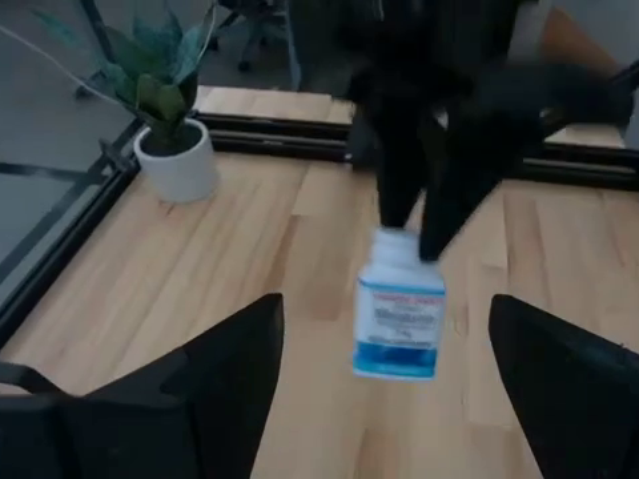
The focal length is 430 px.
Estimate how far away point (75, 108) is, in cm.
231.6
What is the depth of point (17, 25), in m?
3.05
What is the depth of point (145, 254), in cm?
53.2
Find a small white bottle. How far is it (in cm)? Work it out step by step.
Position in the image: (401, 281)
Opposite edges: (395, 378), (406, 232)
Span in pixels = √((406 - 395)² + (378 - 232)²) = 146 px
Physical span ≈ 8.3 cm
Distance = focal length × physical span / span in pixels = 430 × 8.3 / 146 = 24.4 cm
